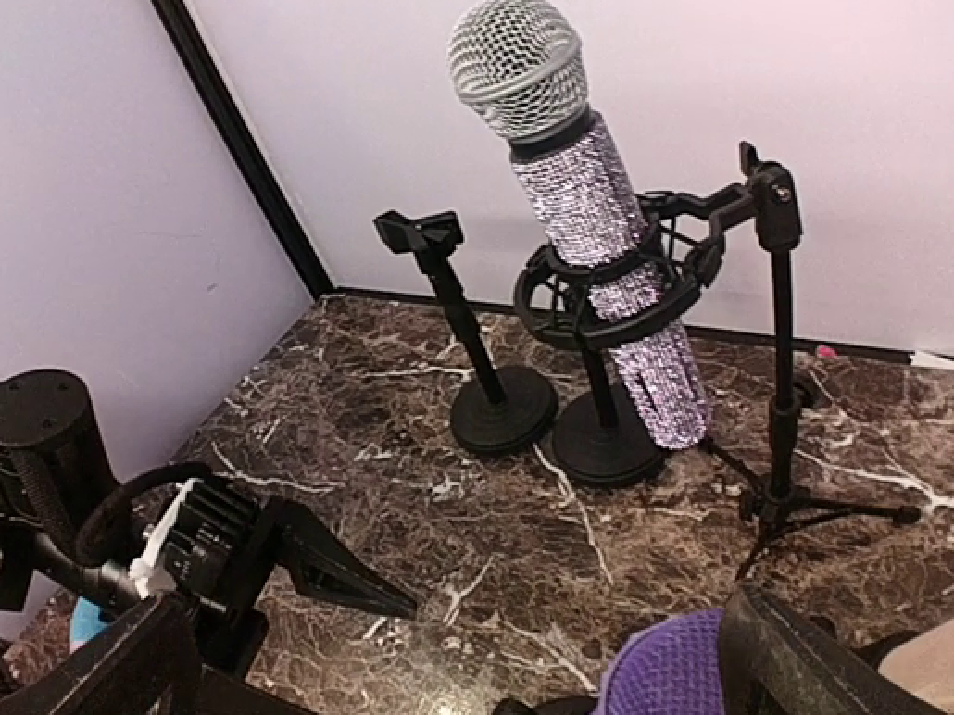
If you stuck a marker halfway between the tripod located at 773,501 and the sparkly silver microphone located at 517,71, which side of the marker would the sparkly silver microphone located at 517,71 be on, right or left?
Left.
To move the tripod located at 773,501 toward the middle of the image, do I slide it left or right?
Left.
